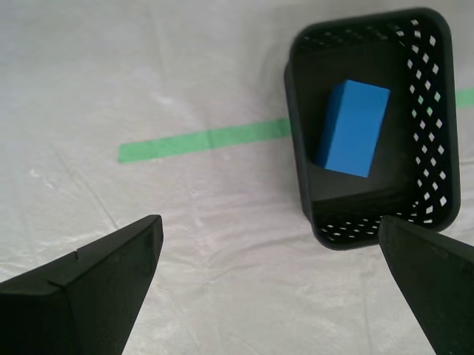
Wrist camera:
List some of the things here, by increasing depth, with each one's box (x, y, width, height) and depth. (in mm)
- blue rectangular block: [316, 81, 74, 97]; 255 mm
- green tape strip: [118, 87, 356, 76]; 295 mm
- black plastic basket: [285, 9, 175, 240]; 307 mm

